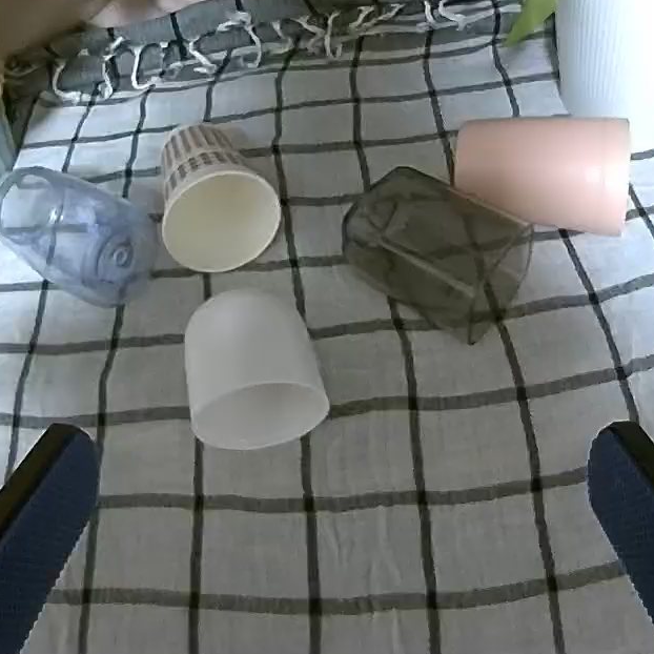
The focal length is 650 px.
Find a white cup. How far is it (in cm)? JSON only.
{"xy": [253, 377], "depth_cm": 29.6}
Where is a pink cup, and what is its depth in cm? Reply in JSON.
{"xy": [556, 174], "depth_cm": 36.1}
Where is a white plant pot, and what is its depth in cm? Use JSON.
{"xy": [645, 36], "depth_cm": 36.4}
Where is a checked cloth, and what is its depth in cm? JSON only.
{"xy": [370, 644], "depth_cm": 26.0}
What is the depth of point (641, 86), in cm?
39.9
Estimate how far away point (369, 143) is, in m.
0.48
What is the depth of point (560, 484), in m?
0.30
